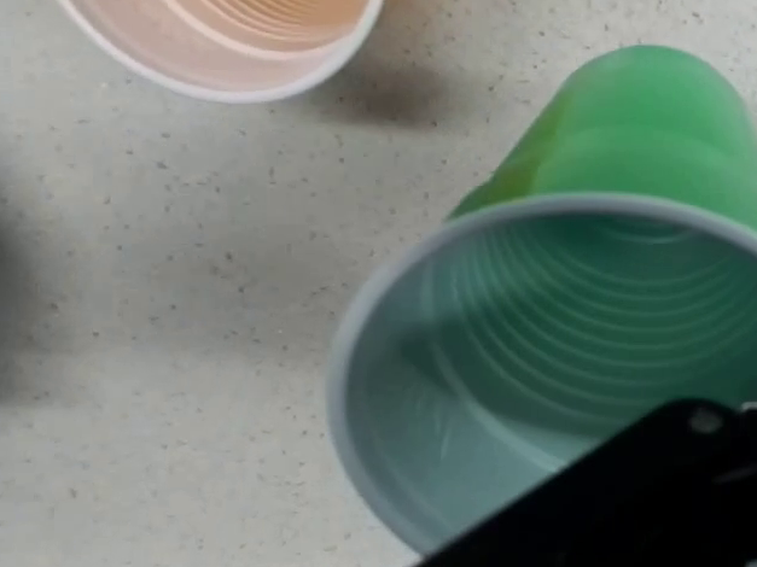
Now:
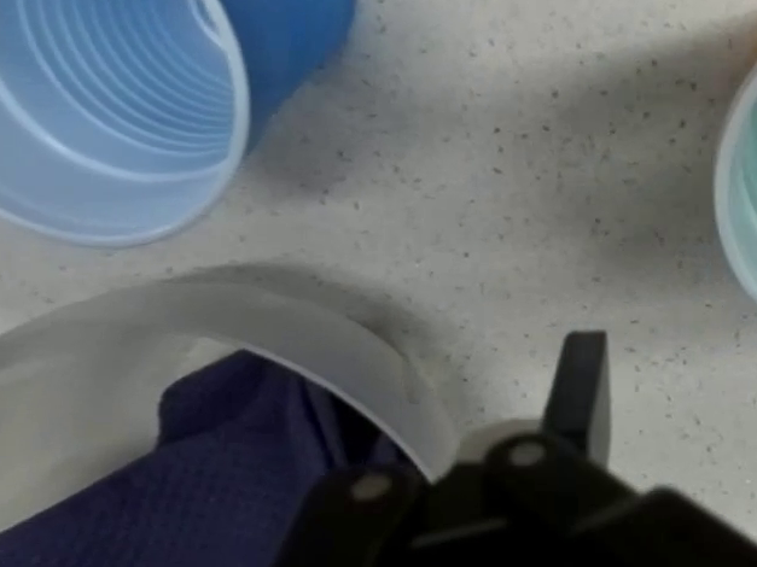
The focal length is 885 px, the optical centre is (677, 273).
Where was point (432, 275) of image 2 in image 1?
out of view
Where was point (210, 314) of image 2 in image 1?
out of view
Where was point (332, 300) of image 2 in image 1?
out of view
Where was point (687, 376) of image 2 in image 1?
[232, 180]
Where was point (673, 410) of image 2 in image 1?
[216, 215]
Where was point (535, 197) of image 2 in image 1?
out of view
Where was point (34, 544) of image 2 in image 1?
out of view
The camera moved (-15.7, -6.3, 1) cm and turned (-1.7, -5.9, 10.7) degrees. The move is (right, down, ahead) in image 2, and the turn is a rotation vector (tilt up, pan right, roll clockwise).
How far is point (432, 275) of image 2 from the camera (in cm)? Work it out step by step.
Same point in image 1: out of view, so can't triangulate
Estimated depth ≈ 36.1 cm
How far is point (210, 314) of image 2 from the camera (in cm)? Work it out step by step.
Same point in image 1: out of view, so can't triangulate
Estimated depth ≈ 29.7 cm
